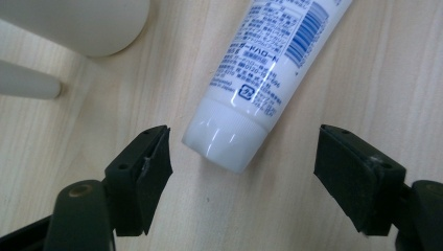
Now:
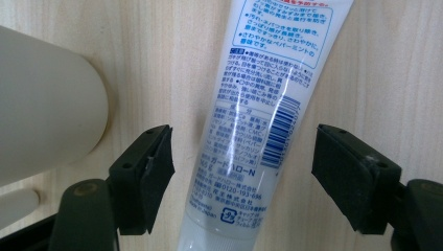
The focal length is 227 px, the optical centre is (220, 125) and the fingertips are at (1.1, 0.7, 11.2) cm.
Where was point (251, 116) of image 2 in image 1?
[283, 13]
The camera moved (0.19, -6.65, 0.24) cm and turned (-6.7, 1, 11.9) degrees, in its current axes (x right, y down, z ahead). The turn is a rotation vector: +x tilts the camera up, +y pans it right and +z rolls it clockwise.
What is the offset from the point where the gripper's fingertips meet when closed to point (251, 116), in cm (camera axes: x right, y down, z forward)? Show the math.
Match in image 1: (283, 13)
Lens distortion: small
Without the rotation = (283, 13) rotated by (6.7, -1, -11.9) degrees = (254, -33)
Shift in y = -33 - 116 = -149 px
Pixels from centre = -33 - 125 = -158 px
Depth = (focal length * move down - pixels from centre * move ahead) / shift = (227 * (-6.65) - (-158) * 0.24) / (-149) = (-1509.55 - (-37.92)) / (-149) = -1471.63 / (-149) = 9.9 cm
Right of the camera = (x - centre x) * depth / focal length = (251 - 220) * 9.9 / 227 = 1.4 cm
Down from the camera = (y - centre y) * depth / focal length = (116 - 125) * 9.9 / 227 = -0.4 cm
Offset = (right, down, depth) - fingertips = (1.4, -0.4, 9.9) - (1.1, 0.7, 11.2) = (0.3, -1.1, -1.3) cm
Would the fingertips close on that exact spot? maybe
